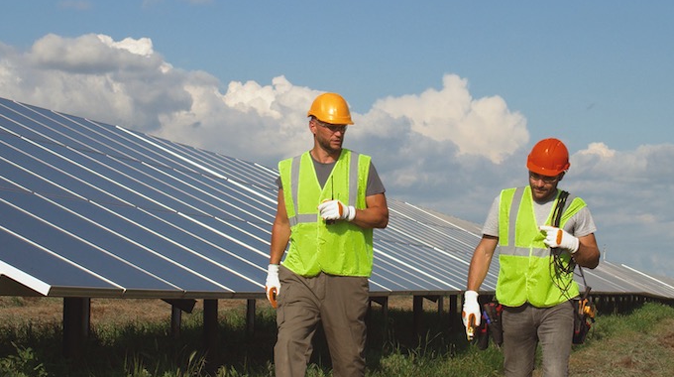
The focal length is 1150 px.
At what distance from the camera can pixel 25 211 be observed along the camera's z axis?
9.33 m

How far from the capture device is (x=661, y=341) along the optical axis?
23.3m

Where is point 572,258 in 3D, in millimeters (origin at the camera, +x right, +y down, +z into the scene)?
(1514, 449, 7437)

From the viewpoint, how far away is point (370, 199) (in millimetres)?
7708

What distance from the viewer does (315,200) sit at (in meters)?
7.57

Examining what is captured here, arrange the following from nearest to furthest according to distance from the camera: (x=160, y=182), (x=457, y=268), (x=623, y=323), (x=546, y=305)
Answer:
(x=546, y=305) → (x=160, y=182) → (x=457, y=268) → (x=623, y=323)

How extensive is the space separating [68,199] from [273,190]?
29.2 ft

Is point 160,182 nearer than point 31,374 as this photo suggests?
No

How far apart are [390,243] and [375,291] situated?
5.73 meters

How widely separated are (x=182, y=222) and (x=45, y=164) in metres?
1.58

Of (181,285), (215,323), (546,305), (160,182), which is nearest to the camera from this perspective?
(546,305)

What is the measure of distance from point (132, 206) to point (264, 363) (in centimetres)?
214

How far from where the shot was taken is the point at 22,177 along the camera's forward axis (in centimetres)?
1081

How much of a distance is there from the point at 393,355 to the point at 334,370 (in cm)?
430

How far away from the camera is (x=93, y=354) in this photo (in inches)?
388

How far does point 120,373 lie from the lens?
860 centimetres

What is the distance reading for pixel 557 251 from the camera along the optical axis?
7.39m

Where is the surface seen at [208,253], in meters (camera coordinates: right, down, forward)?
(-1.24, 0.62, 11.02)

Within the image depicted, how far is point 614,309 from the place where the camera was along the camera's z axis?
3517 centimetres

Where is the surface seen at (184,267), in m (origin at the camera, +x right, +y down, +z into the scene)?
(-1.31, 0.68, 9.87)

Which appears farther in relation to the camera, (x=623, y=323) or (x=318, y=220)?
(x=623, y=323)

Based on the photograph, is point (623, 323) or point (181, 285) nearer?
point (181, 285)

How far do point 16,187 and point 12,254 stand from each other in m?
2.58
